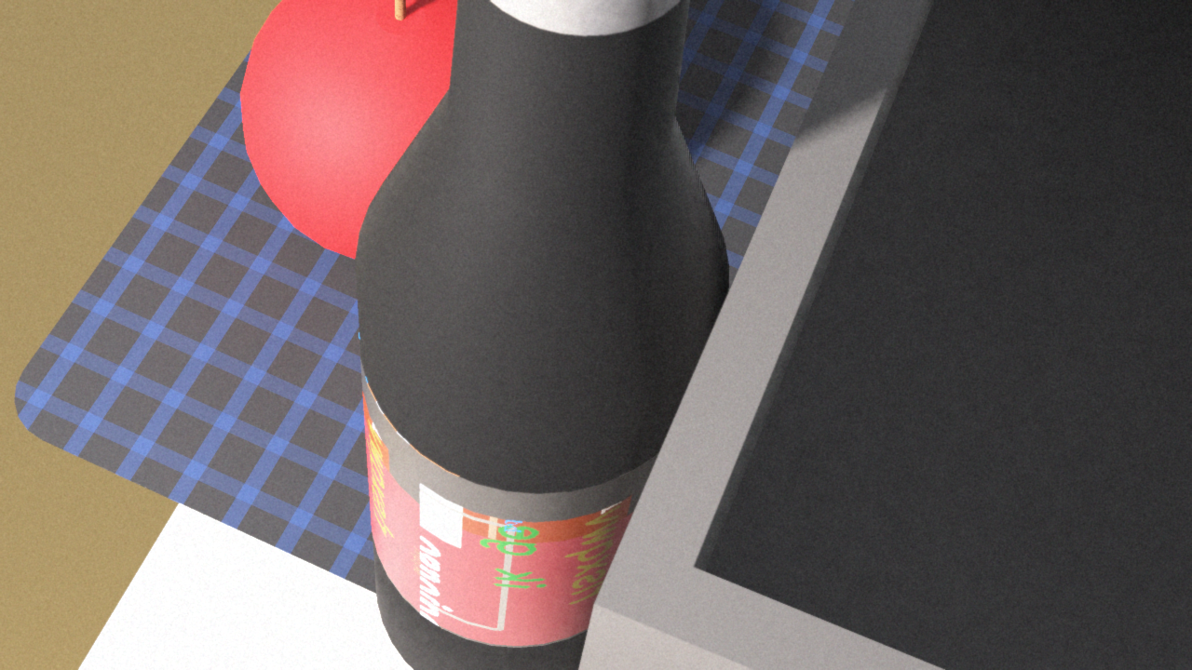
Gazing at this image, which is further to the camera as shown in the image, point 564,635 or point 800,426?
point 800,426

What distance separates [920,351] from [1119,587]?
74mm

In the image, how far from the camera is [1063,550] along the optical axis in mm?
415

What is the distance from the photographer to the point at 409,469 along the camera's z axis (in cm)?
29.9

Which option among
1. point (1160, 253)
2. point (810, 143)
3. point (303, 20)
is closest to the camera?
point (810, 143)

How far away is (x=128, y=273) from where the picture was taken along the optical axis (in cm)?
43.3

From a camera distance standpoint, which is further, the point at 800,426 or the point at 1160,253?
the point at 1160,253

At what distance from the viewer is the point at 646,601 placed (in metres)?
0.223

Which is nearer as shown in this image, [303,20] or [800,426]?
[303,20]

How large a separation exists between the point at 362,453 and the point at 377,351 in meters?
0.143

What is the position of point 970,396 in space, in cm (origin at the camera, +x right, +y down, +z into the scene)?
(9.2, 1.5, 43.4)

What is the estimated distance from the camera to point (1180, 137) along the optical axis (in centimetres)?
47.9

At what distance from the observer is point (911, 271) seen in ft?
1.477

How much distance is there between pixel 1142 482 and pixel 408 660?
181mm

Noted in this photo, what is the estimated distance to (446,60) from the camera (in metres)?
0.389

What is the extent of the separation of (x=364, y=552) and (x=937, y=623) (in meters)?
0.132

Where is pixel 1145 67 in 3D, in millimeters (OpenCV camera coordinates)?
(152, -74, 490)

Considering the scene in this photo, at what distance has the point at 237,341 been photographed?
427 millimetres

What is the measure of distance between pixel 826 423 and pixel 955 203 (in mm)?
76

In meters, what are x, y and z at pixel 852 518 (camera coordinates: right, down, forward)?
(0.060, 0.043, 0.415)

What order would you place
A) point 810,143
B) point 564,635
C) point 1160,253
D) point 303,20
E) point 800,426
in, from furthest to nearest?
1. point 1160,253
2. point 800,426
3. point 303,20
4. point 564,635
5. point 810,143

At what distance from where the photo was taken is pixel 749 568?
16.00 inches

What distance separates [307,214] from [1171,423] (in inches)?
8.48
